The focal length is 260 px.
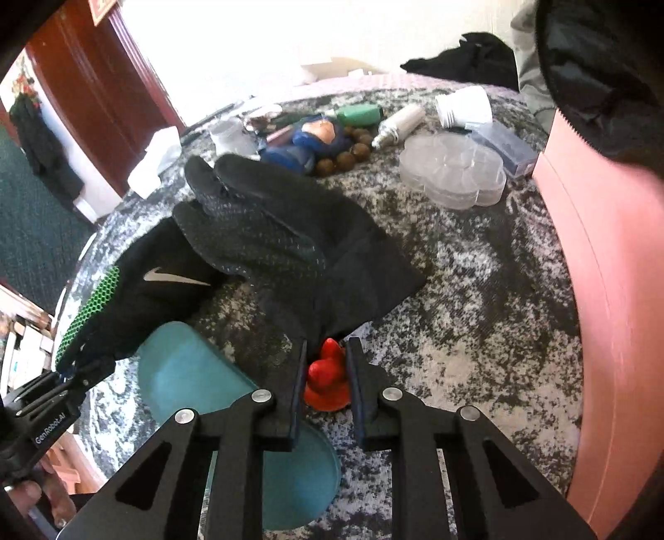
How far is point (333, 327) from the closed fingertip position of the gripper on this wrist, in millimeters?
15

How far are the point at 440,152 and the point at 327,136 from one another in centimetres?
11.2

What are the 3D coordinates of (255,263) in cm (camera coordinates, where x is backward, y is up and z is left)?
(-15.9, 1.2, 4.6)

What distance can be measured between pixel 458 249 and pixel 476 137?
0.512 feet

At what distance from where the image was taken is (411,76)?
0.386 meters

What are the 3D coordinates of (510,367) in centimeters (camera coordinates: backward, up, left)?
(-11.7, -5.1, -10.9)

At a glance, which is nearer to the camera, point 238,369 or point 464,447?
point 464,447

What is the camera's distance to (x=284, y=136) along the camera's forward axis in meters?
0.254

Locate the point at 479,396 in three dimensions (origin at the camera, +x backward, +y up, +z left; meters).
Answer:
(-0.114, -0.065, -0.086)

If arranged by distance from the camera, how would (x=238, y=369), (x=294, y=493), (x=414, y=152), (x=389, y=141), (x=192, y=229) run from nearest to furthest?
(x=294, y=493), (x=238, y=369), (x=192, y=229), (x=414, y=152), (x=389, y=141)

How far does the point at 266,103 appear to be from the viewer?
17.31 inches

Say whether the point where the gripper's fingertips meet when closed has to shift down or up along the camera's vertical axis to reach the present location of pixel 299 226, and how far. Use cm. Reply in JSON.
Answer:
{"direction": "up", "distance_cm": 6.9}

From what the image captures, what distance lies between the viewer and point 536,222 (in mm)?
159

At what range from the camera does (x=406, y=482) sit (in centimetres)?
4.2

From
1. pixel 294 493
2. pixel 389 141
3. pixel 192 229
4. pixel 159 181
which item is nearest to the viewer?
pixel 294 493

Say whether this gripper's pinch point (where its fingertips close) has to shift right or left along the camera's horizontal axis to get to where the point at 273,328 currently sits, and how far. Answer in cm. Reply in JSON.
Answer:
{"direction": "left", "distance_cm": 3.7}

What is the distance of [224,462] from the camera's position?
0.048 metres

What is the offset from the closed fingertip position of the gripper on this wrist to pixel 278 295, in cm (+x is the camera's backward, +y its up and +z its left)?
(-2.1, 2.8, 3.0)

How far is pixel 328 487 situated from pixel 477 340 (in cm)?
11.7

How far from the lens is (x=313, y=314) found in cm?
14.2

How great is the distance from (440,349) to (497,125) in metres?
0.262

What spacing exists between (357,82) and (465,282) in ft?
1.583

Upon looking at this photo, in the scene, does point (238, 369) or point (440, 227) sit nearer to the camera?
point (238, 369)

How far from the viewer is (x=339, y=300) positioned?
0.142 metres

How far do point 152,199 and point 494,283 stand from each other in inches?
18.49

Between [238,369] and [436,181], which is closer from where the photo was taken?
[238,369]

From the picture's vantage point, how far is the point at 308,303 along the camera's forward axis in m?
0.145
